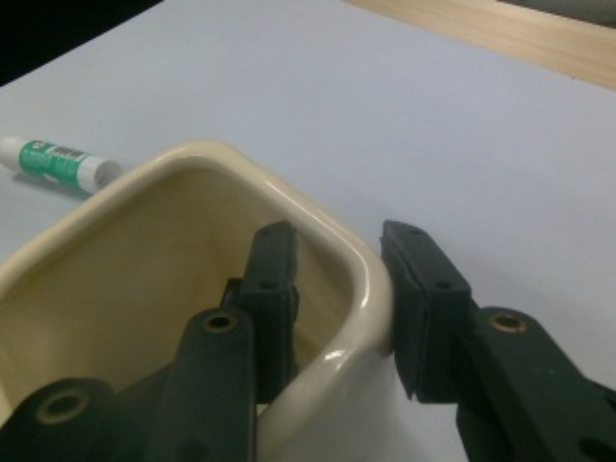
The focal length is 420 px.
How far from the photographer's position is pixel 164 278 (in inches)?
5.10

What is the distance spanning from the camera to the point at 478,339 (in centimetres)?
6.7

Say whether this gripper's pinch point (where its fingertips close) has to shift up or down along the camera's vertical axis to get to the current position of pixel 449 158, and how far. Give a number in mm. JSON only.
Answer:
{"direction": "up", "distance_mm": 50}

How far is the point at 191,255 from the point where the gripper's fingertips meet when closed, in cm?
4.8

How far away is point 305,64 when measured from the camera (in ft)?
1.060

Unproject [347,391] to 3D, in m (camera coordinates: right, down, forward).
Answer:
(0.006, 0.026, 0.067)

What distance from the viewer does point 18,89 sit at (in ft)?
1.250

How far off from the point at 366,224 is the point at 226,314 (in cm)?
15.9

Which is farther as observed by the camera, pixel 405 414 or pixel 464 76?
pixel 464 76

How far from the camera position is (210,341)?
65 mm

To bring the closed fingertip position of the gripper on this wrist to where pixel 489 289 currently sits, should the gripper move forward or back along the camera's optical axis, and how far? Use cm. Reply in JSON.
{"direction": "forward", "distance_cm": 7.7}

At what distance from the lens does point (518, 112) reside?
254 mm

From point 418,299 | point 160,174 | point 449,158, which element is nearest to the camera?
point 418,299

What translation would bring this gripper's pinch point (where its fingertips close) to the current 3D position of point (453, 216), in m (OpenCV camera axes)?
(0.068, -0.016, 0.104)

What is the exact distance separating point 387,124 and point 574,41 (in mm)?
179

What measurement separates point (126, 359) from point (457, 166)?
0.631 ft

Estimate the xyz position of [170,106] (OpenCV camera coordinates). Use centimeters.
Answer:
(-10.6, -9.6, 32.0)

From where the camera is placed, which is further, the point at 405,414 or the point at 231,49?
the point at 231,49

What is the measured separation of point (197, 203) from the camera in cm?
11.3

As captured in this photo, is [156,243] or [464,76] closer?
[156,243]

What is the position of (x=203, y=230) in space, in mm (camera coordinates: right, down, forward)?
(-32, 0, 125)

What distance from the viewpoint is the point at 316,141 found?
0.876ft

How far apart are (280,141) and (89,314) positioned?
189 millimetres

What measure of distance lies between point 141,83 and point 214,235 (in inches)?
10.88

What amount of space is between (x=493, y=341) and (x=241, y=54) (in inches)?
13.27

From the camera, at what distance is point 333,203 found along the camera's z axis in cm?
23.4

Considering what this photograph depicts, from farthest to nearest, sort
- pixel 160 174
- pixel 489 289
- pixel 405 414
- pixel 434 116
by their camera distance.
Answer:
pixel 434 116 > pixel 489 289 > pixel 405 414 > pixel 160 174
